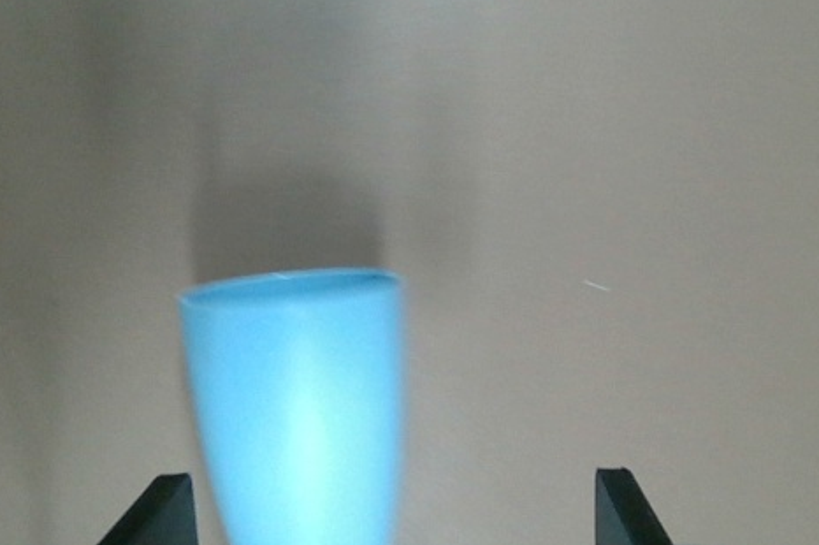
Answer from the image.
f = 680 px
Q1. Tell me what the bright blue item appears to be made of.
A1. Probably plastic

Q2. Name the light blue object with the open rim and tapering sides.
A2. A cup

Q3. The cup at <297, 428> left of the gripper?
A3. Yes

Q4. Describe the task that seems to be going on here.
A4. The open gripper seems to be moving in to pick up a blue cup.

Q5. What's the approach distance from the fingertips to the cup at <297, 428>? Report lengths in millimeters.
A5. The approach-axis offset between the TCP and the cup at <297, 428> is 39 mm.

